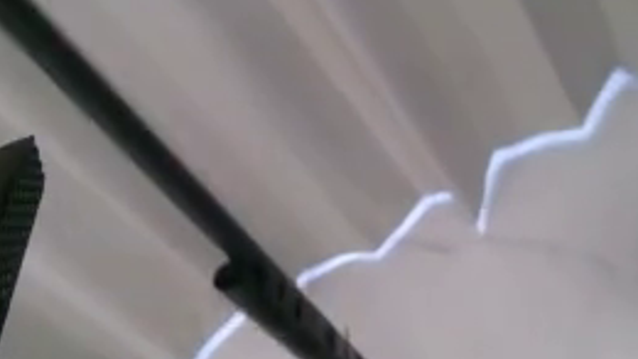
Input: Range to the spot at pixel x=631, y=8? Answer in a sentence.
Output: From where the picture was taken, the spot at pixel x=631, y=8 is about 1.27 m away.
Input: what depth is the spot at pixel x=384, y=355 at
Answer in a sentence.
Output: The picture puts the spot at pixel x=384, y=355 at a depth of 1.33 m.
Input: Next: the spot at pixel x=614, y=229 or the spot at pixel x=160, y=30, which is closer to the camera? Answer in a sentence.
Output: Of the spot at pixel x=614, y=229 and the spot at pixel x=160, y=30, the shallower in depth is the spot at pixel x=160, y=30.
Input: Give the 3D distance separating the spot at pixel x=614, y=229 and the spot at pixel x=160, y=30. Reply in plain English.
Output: Straight-line distance, the spot at pixel x=614, y=229 to the spot at pixel x=160, y=30: 0.76 m.
